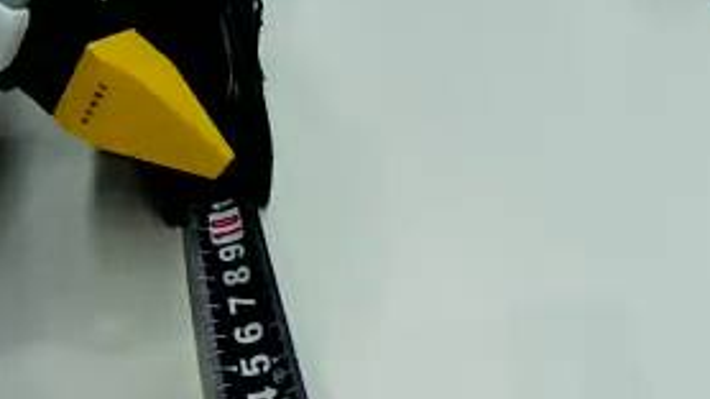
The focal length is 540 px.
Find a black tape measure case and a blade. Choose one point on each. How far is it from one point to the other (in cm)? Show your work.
Black tape measure case: pixel (220, 44), depth ≈ 15.0 cm
Blade: pixel (251, 382), depth ≈ 13.4 cm
Offset across the image ≈ 9.4 cm
Depth offset = 15.0 − 13.4 = 1.6 cm
Total distance = √(offset across the image² + depth offset²) = √(9.4² + 1.6²) = 9.5 cm
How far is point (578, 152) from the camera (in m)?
0.193
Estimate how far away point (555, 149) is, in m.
0.194
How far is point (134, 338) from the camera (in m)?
0.159
